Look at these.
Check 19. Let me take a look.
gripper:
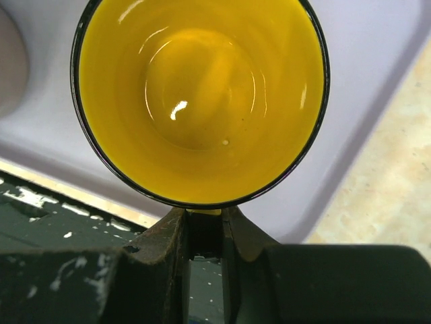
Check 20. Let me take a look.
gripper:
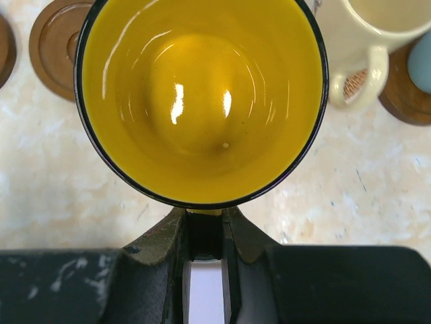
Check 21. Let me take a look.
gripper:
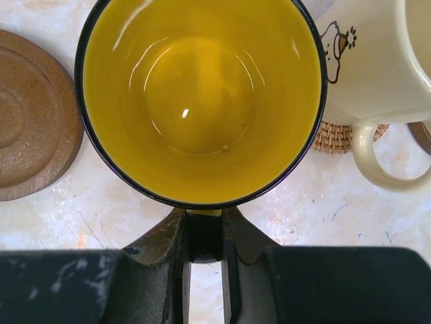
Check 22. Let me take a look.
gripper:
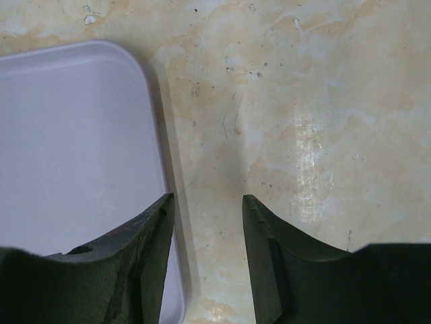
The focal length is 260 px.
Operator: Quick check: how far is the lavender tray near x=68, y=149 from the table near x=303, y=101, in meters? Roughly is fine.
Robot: 0.17
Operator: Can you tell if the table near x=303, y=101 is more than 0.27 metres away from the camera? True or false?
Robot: False.
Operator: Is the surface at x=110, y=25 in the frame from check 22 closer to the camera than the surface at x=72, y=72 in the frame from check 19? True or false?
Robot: False.
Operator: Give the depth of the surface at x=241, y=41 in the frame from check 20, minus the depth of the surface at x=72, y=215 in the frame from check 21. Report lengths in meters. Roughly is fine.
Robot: -0.07
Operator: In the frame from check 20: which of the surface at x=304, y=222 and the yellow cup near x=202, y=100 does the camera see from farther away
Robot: surface at x=304, y=222
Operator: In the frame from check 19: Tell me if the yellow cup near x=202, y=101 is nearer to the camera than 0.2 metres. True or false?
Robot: True.
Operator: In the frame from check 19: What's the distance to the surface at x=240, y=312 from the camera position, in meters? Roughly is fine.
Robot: 0.07
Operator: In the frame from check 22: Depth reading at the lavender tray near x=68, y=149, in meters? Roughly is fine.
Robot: 0.19
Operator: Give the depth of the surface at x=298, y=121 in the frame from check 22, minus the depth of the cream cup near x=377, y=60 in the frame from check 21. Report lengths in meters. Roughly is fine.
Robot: 0.07
